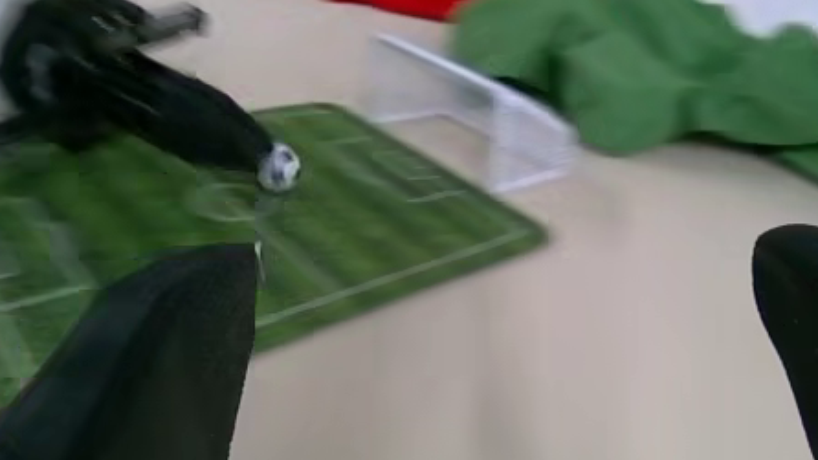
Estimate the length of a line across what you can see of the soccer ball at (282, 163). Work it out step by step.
Actual size ≈ 2.0 cm
Opposite edges: (269, 189), (290, 148)
Apparent size = sqrt((290 - 269)^2 + (189 - 148)^2) = 46 px
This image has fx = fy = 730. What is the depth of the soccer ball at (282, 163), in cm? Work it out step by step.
Distance from the camera = focal length * actual size / apparent size = 730 * 2.0 / 46 = 31.7 cm
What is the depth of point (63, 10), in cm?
28.8
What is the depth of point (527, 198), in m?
0.389
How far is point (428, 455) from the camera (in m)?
0.213
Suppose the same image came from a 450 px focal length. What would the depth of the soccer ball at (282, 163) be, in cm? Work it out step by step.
Distance from the camera = focal length * actual size / apparent size = 450 * 2.0 / 46 = 19.6 cm
